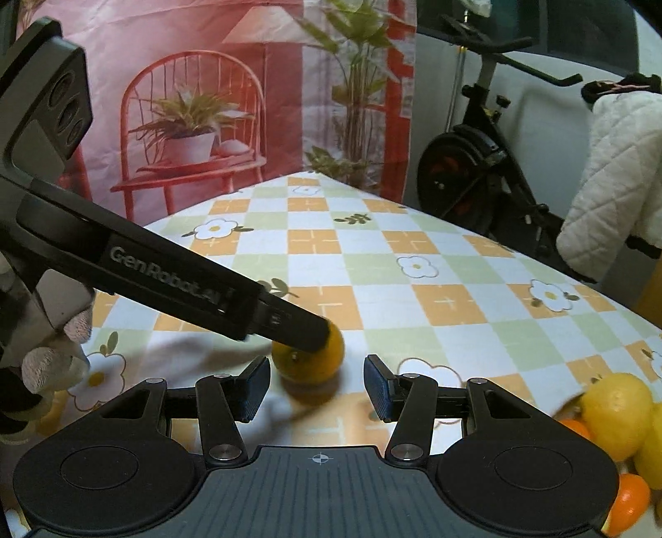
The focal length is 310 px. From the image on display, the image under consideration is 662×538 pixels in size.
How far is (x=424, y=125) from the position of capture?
1254mm

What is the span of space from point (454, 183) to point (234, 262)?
105.8 cm

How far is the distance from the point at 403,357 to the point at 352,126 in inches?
33.69

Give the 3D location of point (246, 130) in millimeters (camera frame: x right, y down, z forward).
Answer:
(-202, -445, 766)

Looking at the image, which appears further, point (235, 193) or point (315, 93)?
point (315, 93)

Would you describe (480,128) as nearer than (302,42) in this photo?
No

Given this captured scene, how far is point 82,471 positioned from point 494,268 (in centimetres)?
35.7

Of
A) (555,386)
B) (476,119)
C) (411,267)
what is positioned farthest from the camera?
(476,119)

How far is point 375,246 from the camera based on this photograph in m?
0.328

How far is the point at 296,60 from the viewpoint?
682 mm

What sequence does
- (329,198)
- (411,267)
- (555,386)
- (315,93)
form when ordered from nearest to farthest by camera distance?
1. (555,386)
2. (411,267)
3. (329,198)
4. (315,93)

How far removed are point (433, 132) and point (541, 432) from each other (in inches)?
60.62

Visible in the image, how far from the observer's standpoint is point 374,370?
114 millimetres

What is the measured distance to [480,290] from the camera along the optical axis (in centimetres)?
26.6

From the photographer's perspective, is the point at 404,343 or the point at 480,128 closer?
the point at 404,343

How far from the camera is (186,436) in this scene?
0.149m

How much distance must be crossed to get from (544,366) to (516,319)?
2.19 inches

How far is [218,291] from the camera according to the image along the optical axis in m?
0.088

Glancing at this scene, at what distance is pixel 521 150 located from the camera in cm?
98.9

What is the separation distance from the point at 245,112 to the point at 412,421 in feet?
2.861

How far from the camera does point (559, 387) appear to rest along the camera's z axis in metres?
0.170

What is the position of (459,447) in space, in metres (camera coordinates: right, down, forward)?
(0.029, 0.033, 0.054)

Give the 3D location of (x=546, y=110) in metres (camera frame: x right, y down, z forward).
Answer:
(0.891, -0.703, 0.807)
